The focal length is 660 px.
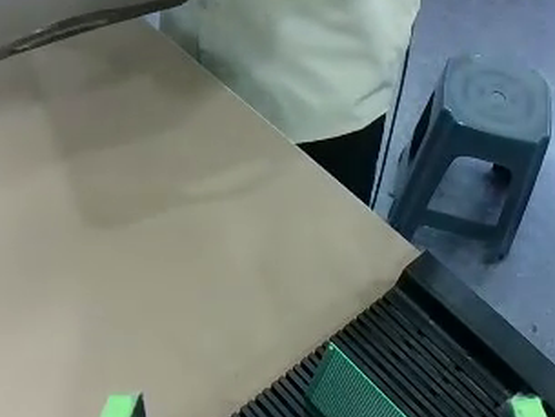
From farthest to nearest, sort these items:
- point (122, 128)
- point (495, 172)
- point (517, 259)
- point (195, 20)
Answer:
point (495, 172), point (517, 259), point (195, 20), point (122, 128)

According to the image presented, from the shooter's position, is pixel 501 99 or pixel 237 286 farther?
pixel 501 99

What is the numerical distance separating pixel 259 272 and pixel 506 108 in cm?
104.1

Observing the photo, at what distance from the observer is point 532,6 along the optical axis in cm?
238.0

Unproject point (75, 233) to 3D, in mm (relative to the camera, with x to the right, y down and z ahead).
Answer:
(-192, 23, 598)

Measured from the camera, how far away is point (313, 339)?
54.5 centimetres

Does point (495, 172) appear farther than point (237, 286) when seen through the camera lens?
Yes

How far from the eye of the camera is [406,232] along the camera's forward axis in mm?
1670

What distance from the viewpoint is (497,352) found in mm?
496

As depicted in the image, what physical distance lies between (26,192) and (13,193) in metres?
0.014

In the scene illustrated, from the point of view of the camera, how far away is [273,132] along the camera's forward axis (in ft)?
2.250

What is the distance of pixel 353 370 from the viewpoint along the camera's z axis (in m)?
0.433

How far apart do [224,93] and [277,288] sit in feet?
0.831

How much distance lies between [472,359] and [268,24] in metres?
0.396

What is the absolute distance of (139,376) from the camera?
51.8cm

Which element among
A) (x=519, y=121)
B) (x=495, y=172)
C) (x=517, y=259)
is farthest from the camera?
(x=495, y=172)

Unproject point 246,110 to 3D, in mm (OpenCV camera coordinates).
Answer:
(-34, -107, 706)

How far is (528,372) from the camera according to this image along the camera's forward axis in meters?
0.486

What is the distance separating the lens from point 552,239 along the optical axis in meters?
1.705

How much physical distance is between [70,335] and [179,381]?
0.105m

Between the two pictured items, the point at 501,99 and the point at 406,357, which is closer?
the point at 406,357

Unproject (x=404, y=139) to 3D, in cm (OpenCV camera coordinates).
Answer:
(37.6, -20.6, 189.8)

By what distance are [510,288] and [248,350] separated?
48.98 inches
